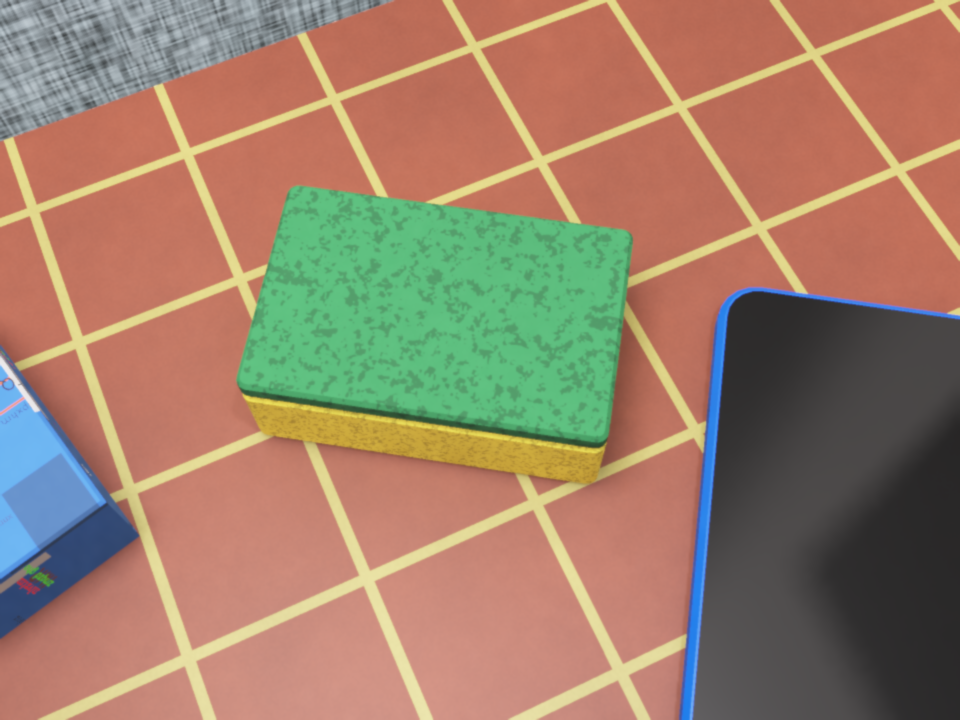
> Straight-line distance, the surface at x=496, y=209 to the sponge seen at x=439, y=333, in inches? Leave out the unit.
2.5
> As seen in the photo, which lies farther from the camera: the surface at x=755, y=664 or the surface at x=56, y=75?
surface at x=56, y=75
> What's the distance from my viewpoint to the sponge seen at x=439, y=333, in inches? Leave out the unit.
10.5
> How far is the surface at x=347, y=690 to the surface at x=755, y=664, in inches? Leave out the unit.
3.6
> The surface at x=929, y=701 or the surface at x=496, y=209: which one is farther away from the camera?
surface at x=496, y=209
